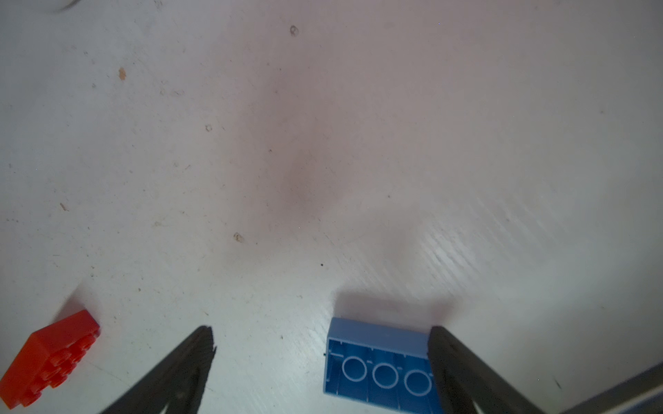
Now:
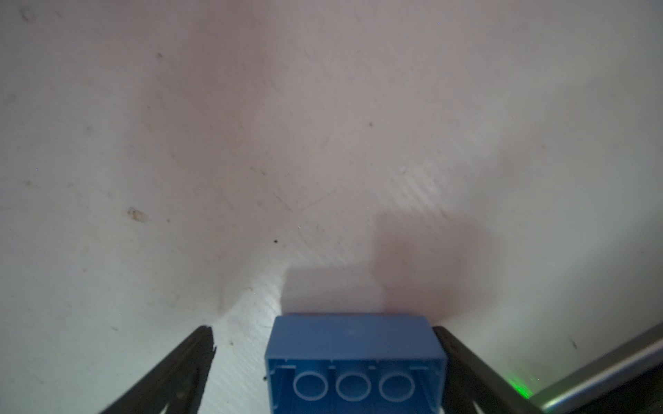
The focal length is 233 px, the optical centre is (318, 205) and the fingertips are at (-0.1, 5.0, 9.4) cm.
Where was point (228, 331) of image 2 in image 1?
[281, 327]
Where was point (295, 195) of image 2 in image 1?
[337, 235]
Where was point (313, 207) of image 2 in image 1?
[348, 244]
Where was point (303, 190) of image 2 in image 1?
[343, 232]
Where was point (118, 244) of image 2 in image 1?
[223, 255]
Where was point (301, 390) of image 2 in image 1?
[347, 371]
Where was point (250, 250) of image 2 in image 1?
[304, 269]
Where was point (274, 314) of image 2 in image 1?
[315, 318]
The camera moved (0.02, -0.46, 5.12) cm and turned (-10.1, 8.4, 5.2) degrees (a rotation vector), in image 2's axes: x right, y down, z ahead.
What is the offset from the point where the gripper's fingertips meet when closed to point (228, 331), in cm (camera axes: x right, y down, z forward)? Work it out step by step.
Match in image 1: (281, 327)
Lens distortion: small
With the camera's turn undone = (281, 327) rotated by (10.1, -8.4, -5.2) degrees = (258, 286)
Shift in y = 286 - 331 = -45 px
Pixels from centre = 286 - 205 = 81 px
Depth = (focal length * move down - pixels from centre * move ahead) / shift = (233 * (-0.46) - 81 * 5.12) / (-45) = (-107.18 - 414.72) / (-45) = -521.9 / (-45) = 11.6 cm
Right of the camera ≈ -4.5 cm
Down from the camera ≈ 5.9 cm
From the fingertips = (right, down, depth) - fingertips = (-4.5, 5.9, 11.6) - (-0.1, 5.0, 9.4) = (-4.4, 0.9, 2.2) cm
Would the fingertips close on that exact spot? no
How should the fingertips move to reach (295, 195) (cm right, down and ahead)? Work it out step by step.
Match in image 1: (337, 235)
Lens distortion: small
With the camera's turn undone = (337, 235) rotated by (10.1, -8.4, -5.2) degrees = (303, 193)
Shift in x = 303 - 295 = 8 px, too small to triangulate
Depth ≈ 9.1 cm
Right of the camera = (x - centre x) * depth / focal length = (295 - 318) * 9.1 / 233 = -0.9 cm
Down from the camera = (y - centre y) * depth / focal length = (195 - 205) * 9.1 / 233 = -0.4 cm
From the fingertips = (right, down, depth) - fingertips = (-0.9, -0.4, 9.1) - (-0.1, 5.0, 9.4) = (-0.8, -5.4, -0.3) cm
Would the fingertips close on that exact spot? no
